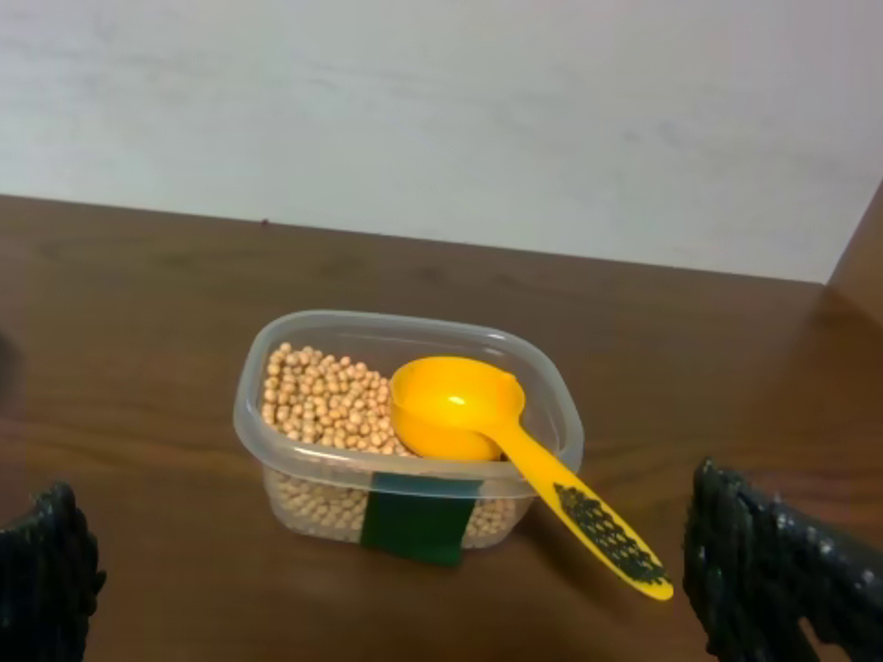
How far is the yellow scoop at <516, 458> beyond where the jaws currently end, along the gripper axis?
13cm
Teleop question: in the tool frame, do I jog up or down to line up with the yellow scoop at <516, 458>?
down
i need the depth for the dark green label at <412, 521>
27cm
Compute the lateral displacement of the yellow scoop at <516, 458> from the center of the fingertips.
6cm right
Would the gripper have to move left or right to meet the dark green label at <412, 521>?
right
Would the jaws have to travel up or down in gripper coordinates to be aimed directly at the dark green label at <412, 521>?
down
